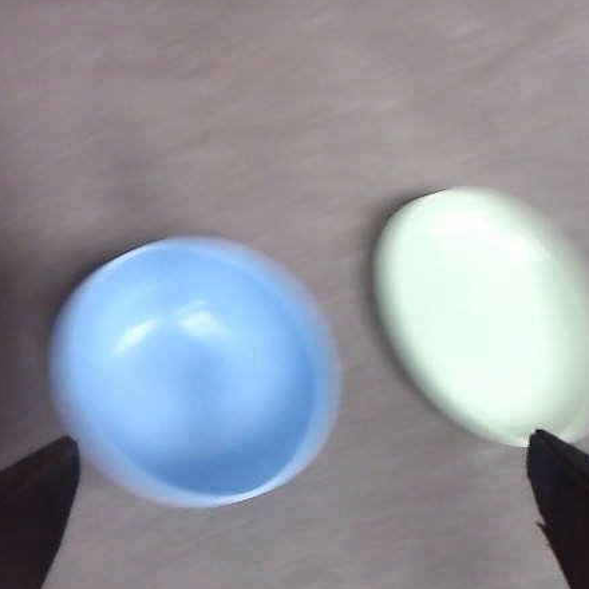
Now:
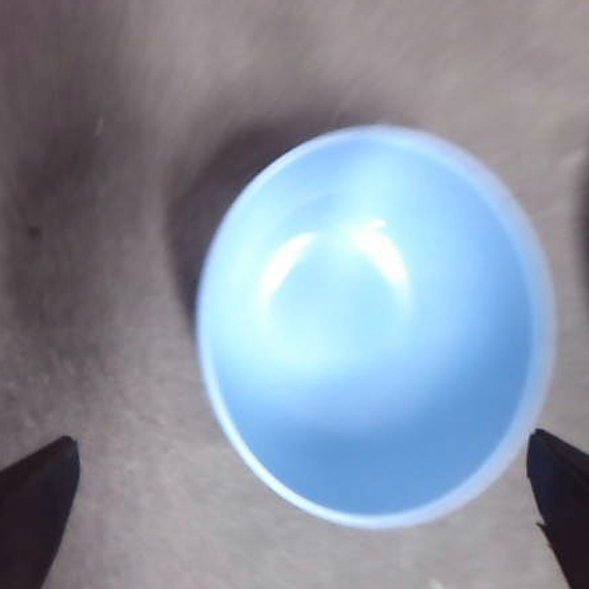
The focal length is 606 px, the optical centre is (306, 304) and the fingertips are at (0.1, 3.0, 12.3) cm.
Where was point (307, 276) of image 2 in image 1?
[152, 350]
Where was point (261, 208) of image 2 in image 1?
[103, 303]
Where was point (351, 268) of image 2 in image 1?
[185, 342]
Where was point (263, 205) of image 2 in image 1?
[104, 301]
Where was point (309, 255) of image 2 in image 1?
[151, 335]
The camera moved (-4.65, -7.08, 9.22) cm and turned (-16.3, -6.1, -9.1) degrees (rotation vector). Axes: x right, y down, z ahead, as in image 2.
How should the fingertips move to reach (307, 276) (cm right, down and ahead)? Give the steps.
Match in image 1: (152, 350)
Lens distortion: small
Corrected for the turn = (152, 350) rotated by (16.3, 6.1, 9.1) degrees = (225, 157)
Disparity in y = 157 - 276 = -119 px
Pixels from centre = 157 - 304 = -147 px
Depth = (focal length * move down - pixels from centre * move ahead) / disparity = (606 * (-7.08) - (-147) * 9.22) / (-119) = (-4290.48 - (-1355.34)) / (-119) = -2935.14 / (-119) = 24.7 cm
Right of the camera = (x - centre x) * depth / focal length = (307 - 306) * 24.7 / 606 = 0.0 cm
Down from the camera = (y - centre y) * depth / focal length = (276 - 304) * 24.7 / 606 = -1.1 cm
Offset = (right, down, depth) - fingertips = (0.0, -1.1, 24.7) - (0.1, 3.0, 12.3) = (-0.1, -4.1, 12.4) cm
Would closing now pinch that exact spot? no
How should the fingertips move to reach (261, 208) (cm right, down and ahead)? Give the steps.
Match in image 1: (103, 303)
Lens distortion: small
Corrected for the turn = (103, 303) rotated by (16.3, 6.1, 9.1) degrees = (181, 101)
Disparity in y = 101 - 208 = -107 px
Pixels from centre = 101 - 304 = -203 px
Depth = (focal length * move down - pixels from centre * move ahead) / disparity = (606 * (-7.08) - (-203) * 9.22) / (-107) = (-4290.48 - (-1871.66)) / (-107) = -2418.82 / (-107) = 22.6 cm
Right of the camera = (x - centre x) * depth / focal length = (261 - 306) * 22.6 / 606 = -1.7 cm
Down from the camera = (y - centre y) * depth / focal length = (208 - 304) * 22.6 / 606 = -3.6 cm
Offset = (right, down, depth) - fingertips = (-1.7, -3.6, 22.6) - (0.1, 3.0, 12.3) = (-1.8, -6.6, 10.3) cm
Would closing now pinch that exact spot? no
